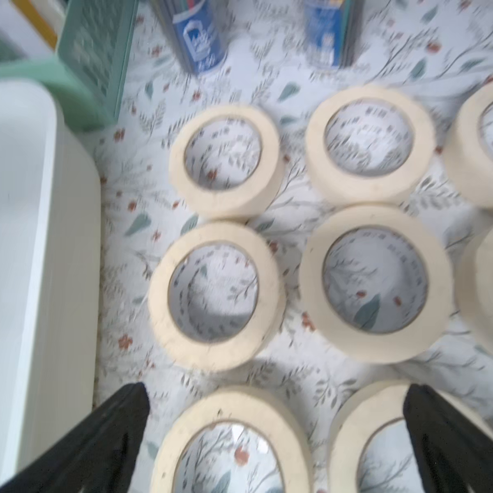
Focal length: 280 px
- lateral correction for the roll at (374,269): right
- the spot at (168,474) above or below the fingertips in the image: below
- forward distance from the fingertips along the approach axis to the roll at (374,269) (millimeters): 157
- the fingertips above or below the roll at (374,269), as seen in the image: below
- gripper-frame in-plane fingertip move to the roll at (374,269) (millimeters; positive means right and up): (87, -48)
